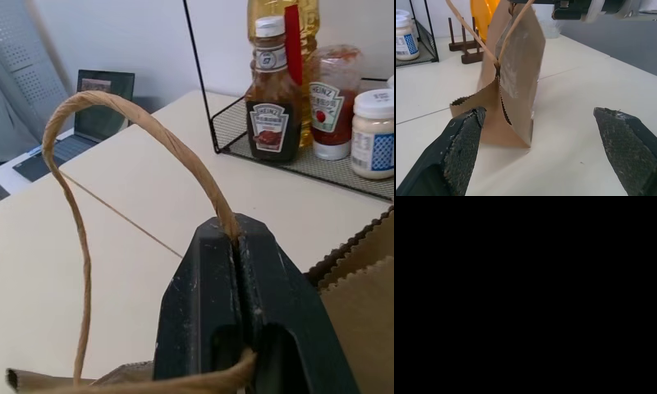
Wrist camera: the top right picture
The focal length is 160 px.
- What depth would a depth sensor at the camera report for the surface at (554, 35) in millimeters?
= 756
- What is the distance between the surface at (580, 17) and the surface at (622, 182), measured point to point in millimeters?
= 166
- Check: the surface at (498, 64) nearer than 200mm to camera? Reply YES or NO.
= YES.
- How far does the surface at (580, 17) lie from the point of view of this shot in millimeters?
= 177
- The surface at (509, 169) — depth in millimeters?
= 230
- What depth does the camera see the surface at (441, 143) at in millimeters?
= 63
- Determine whether the surface at (622, 182) is positioned at a distance of less than 200mm from the camera. Reply YES or NO.
= YES.
- depth of the surface at (644, 175)
Use millimeters.
= 62
